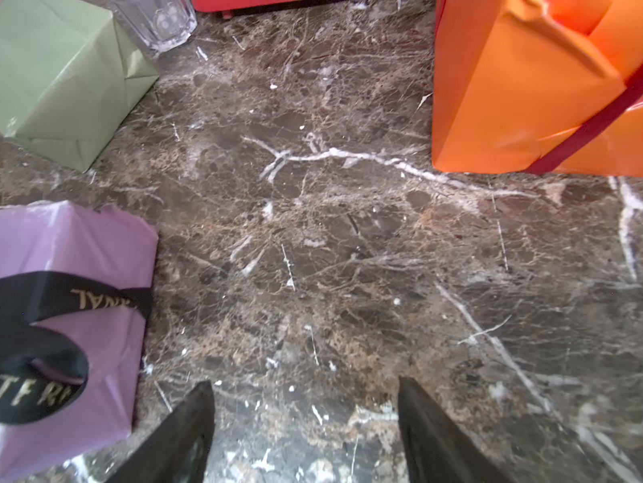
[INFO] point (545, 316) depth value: 0.168 metres.
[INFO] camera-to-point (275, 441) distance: 0.165 metres.
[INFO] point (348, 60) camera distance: 0.251 metres.
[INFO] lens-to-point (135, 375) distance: 0.184 metres.
